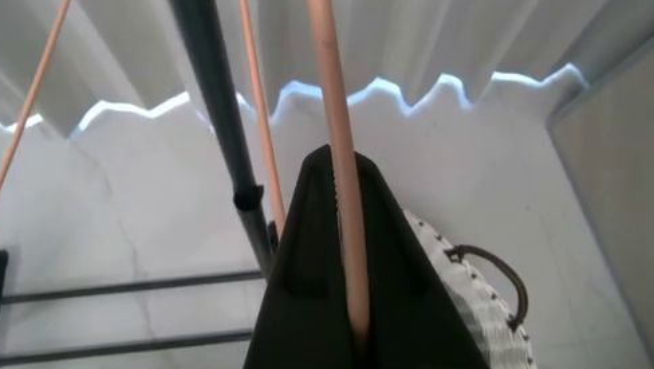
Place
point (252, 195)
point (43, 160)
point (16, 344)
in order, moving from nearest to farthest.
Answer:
1. point (252, 195)
2. point (16, 344)
3. point (43, 160)

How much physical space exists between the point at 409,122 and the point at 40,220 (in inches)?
41.97

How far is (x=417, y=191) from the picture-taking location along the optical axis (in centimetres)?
121.7

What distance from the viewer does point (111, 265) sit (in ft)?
3.56

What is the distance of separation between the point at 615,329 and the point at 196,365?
1024 millimetres

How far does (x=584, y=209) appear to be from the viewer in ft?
4.01

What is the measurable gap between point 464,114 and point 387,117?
230 millimetres

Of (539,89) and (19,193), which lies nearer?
(19,193)

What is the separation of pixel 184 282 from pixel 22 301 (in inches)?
15.73

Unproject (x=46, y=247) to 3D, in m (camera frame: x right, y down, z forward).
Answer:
(-0.737, 0.166, 1.089)

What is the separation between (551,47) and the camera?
120.8 cm

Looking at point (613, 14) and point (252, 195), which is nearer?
point (252, 195)

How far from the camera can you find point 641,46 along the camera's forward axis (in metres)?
1.05

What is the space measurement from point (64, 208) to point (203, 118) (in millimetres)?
449

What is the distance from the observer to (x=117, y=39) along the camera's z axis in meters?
0.96

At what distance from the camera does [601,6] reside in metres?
1.06

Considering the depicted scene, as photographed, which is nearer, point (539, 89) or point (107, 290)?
point (107, 290)

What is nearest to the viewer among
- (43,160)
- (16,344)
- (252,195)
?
(252,195)

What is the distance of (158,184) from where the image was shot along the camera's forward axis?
1.17 meters

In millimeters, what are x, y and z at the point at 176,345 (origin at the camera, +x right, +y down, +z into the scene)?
(-361, 386, 1022)

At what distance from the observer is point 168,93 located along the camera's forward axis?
1205 mm

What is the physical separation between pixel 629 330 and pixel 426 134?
699 millimetres

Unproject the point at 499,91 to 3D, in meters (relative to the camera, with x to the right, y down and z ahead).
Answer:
(0.525, -0.284, 1.348)
